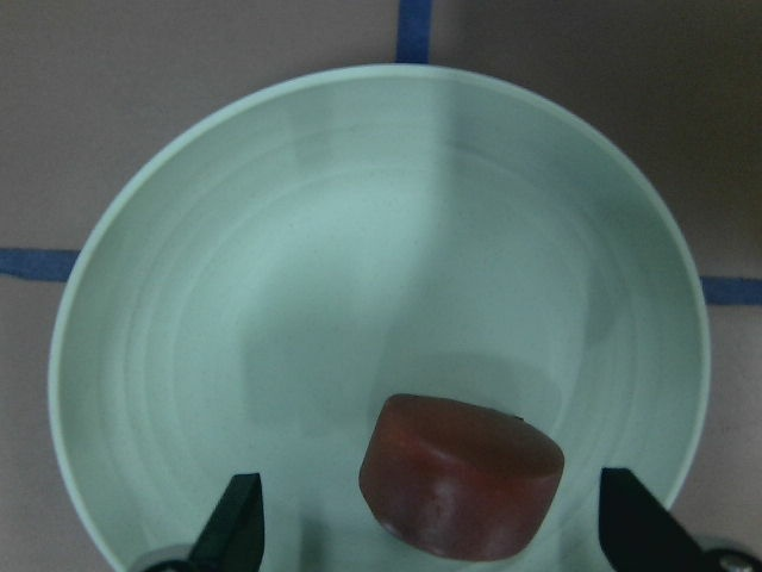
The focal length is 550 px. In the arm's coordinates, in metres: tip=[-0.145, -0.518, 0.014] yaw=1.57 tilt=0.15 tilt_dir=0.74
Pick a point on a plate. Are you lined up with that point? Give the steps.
Plate: at (369, 232)
Going straight down, the gripper lands at: (427, 486)
Gap right in the picture ≈ -0.012 m
Gap up in the picture ≈ 0.070 m
Picture right, in the arm's axes = (cos(yaw), sin(yaw)) = (cos(1.57), sin(1.57)) = (0.001, 1.000)
Picture up, in the arm's axes = (-sin(yaw), cos(yaw)) = (-1.000, 0.001)
Move = gap right × picture right + gap up × picture up = -0.012 × (0.001, 1.000) + 0.070 × (-1.000, 0.001) = (-0.070, -0.012) m
New position = tip + move = (-0.145, -0.518) + (-0.070, -0.012) = (-0.215, -0.530) m
Length of the move = √((-0.070)² + (-0.012)²) = 0.071 m
Lined up (within 0.02 m)? 0.071 ≥ 0.02, so no
